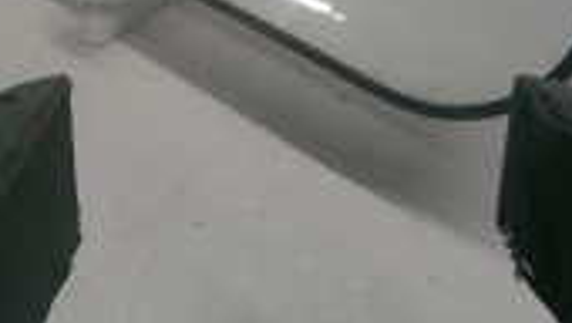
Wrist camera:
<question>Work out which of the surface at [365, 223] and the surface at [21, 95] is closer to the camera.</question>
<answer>surface at [21, 95]</answer>
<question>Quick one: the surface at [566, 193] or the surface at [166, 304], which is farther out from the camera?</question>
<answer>surface at [166, 304]</answer>
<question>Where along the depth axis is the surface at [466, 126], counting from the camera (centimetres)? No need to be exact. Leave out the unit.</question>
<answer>20</answer>
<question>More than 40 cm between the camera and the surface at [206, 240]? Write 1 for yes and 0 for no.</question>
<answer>0</answer>
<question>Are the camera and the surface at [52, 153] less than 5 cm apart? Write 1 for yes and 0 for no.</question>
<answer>0</answer>
